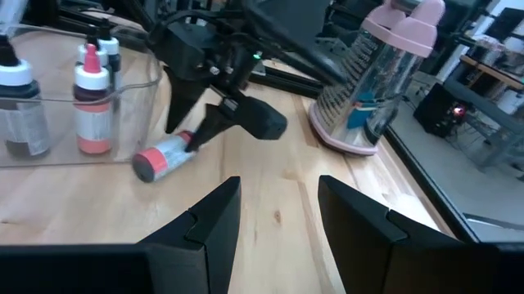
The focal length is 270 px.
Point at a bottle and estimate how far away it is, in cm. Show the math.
Pixel: (24, 131)
Edges: (24, 60), (24, 158)
Span in pixels = 158 - 60 = 98 px
Actual span: about 9.6 cm
Distance = focal length * actual span / span in pixels = 270 * 9.6 / 98 = 26.4 cm
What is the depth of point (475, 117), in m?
3.041
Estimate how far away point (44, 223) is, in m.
0.226
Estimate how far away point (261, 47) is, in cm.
20.9
